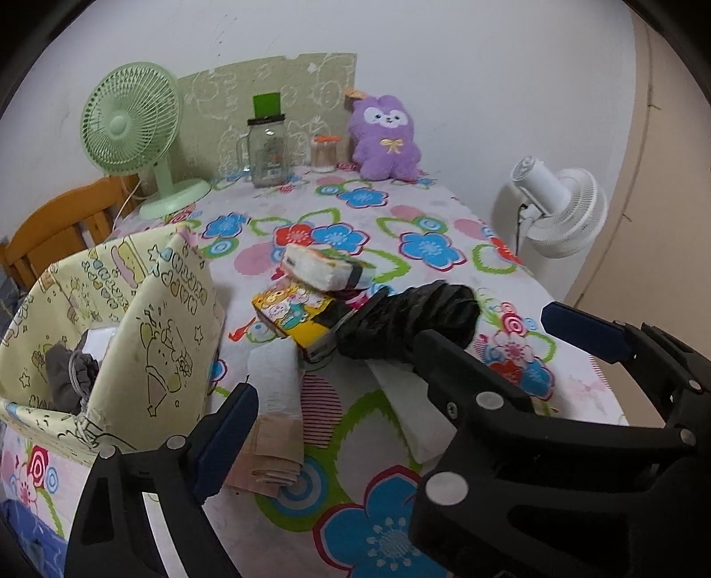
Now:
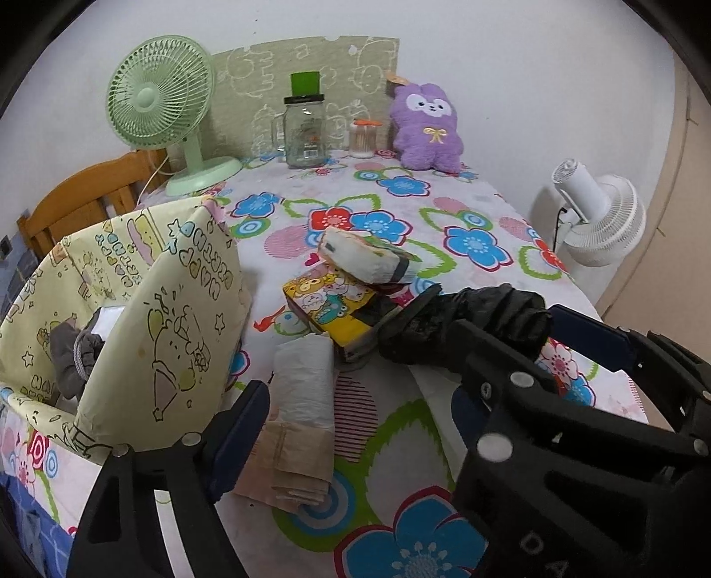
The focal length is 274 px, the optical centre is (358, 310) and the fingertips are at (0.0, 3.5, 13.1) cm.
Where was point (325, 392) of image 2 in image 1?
[293, 387]
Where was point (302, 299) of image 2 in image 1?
[269, 310]
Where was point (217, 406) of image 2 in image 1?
[201, 408]
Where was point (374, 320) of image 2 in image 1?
[332, 323]
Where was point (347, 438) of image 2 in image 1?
[315, 428]
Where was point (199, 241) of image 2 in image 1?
[177, 264]
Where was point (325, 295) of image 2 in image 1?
[289, 304]
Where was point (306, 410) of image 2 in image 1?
[276, 402]
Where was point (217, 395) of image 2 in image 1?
[200, 399]
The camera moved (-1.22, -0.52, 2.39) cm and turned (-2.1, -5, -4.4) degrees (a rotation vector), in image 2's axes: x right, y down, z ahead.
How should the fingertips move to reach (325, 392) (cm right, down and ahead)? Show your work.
Match in image 1: (293, 387)
Lens distortion: small
Corrected for the turn = (293, 387) rotated by (2.1, 5, 4.4) degrees = (313, 371)
Shift in y = 371 − 392 = -21 px
Pixels from centre = 371 − 310 = 61 px
Depth = (focal length × move down − pixels from centre × move ahead) / shift = (274 × (-0.52) − 61 × 2.39) / (-21) = (-142.48 − 145.79) / (-21) = -288.27 / (-21) = 13.7 cm
Right of the camera = (x − centre x) × depth / focal length = (325 − 358) × 13.7 / 274 = -1.6 cm
Down from the camera = (y − centre y) × depth / focal length = (392 − 310) × 13.7 / 274 = 4.1 cm
From the fingertips = (right, down, depth) − fingertips = (-1.6, 4.1, 13.7) − (0.0, 3.5, 13.1) = (-1.6, 0.6, 0.6) cm
Is that point where the fingertips would close? yes
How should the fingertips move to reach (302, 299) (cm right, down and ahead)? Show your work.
Match in image 1: (269, 310)
Lens distortion: small
Corrected for the turn = (269, 310) rotated by (2.1, 5, 4.4) degrees = (295, 294)
Shift in x = 295 − 302 = -7 px, too small to triangulate
Depth ≈ 18.7 cm
Right of the camera = (x − centre x) × depth / focal length = (302 − 358) × 18.7 / 274 = -3.8 cm
Down from the camera = (y − centre y) × depth / focal length = (299 − 310) × 18.7 / 274 = -0.8 cm
From the fingertips = (right, down, depth) − fingertips = (-3.8, -0.8, 18.7) − (0.0, 3.5, 13.1) = (-3.8, -4.3, 5.6) cm
Is that point where the fingertips would close? no
